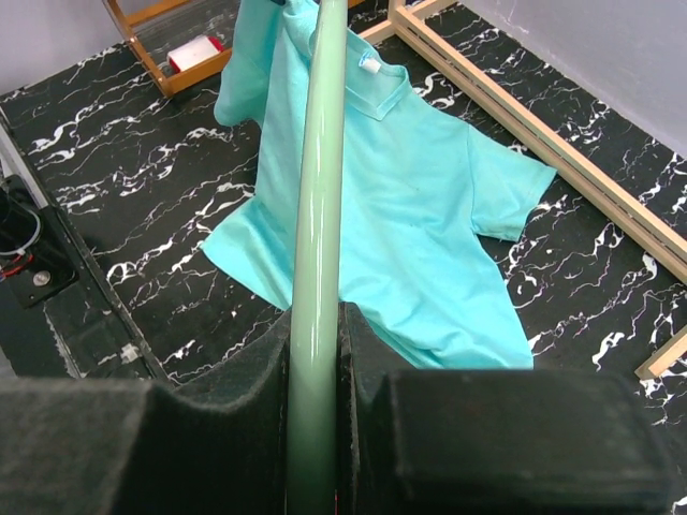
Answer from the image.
Seen from the camera, point (101, 184) lies at a depth of 569 mm.
Point (620, 283) lies at roughly 502 mm from the camera.
distance from point (498, 243) to point (418, 227) is roughly 102 mm
Comparing point (418, 227) with point (302, 421), the object at greater depth is point (418, 227).
The estimated depth of point (573, 292) from the camera is 498 mm.
